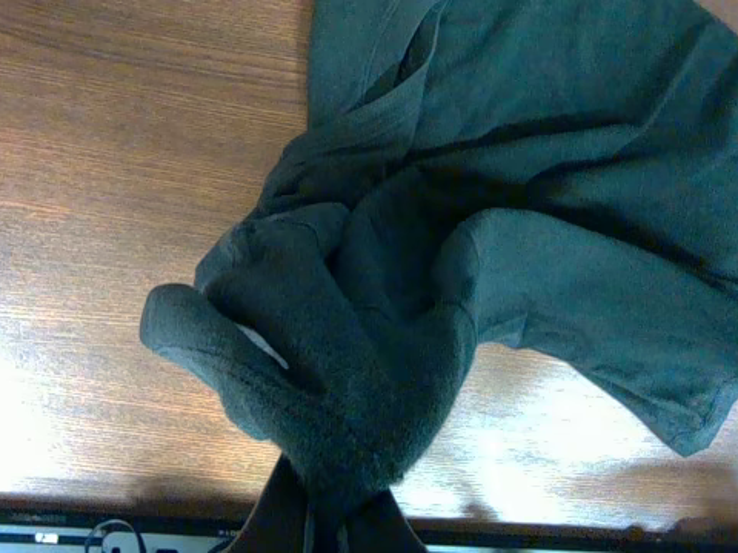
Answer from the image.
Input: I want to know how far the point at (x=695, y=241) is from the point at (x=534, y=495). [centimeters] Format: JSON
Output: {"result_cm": 24.7}
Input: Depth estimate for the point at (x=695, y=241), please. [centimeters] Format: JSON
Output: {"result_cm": 41.6}
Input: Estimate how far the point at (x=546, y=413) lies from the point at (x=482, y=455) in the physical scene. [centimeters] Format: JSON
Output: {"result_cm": 6.5}
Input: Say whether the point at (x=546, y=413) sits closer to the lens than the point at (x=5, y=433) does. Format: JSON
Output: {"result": false}
